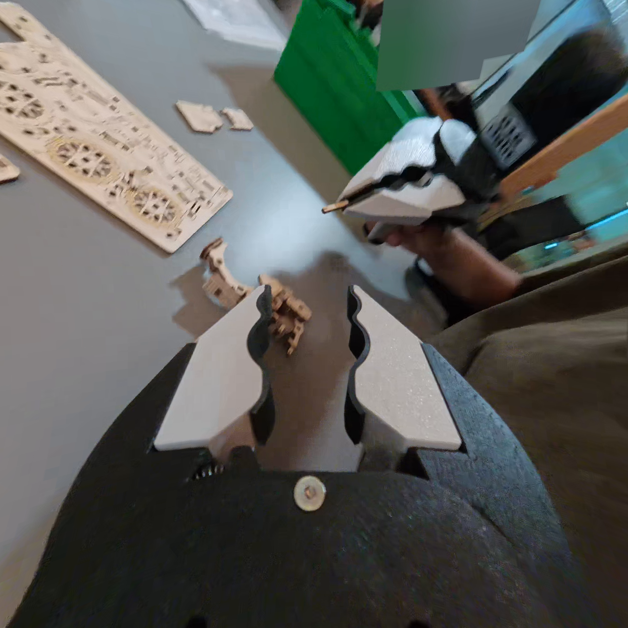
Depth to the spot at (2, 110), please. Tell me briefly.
About 5.5 in from the camera.
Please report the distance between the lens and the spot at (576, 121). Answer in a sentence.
The depth is 6.8 in.
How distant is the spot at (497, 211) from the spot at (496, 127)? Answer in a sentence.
That's roughly 105.8 in.
